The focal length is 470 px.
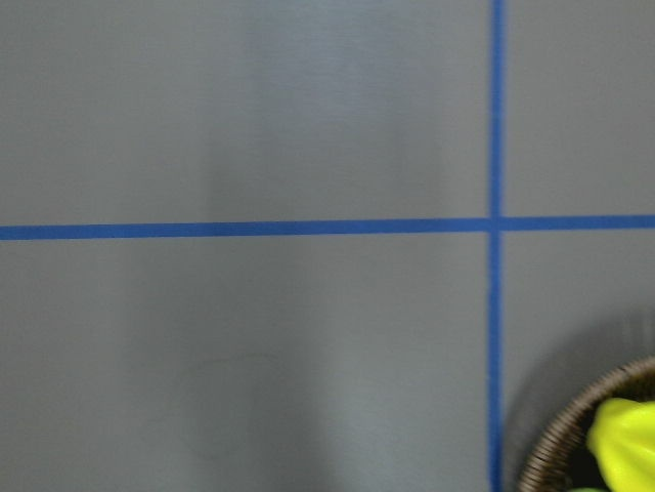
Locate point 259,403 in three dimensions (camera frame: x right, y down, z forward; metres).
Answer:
(-0.048, 0.113, 0.335)

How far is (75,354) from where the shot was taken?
33.7cm

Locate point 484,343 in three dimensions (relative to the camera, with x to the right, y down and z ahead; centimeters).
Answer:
(11.1, 7.0, 33.4)

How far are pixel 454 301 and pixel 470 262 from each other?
0.098 ft

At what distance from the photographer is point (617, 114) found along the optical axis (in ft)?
1.109

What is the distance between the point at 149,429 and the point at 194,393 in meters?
0.041

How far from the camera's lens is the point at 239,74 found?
0.341 meters

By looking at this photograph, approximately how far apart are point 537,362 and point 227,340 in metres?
0.220

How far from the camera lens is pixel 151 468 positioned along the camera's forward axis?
334 mm

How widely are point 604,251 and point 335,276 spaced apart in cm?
19.2

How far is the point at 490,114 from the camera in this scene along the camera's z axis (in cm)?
33.9

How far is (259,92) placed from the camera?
341mm

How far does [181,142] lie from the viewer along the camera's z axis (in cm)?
34.0

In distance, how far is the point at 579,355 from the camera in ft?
1.093

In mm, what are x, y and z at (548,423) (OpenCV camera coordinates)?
(155, 126, 332)

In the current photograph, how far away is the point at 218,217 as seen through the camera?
0.339 meters

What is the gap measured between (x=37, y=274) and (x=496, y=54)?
367 mm

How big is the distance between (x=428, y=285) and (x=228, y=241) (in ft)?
0.479
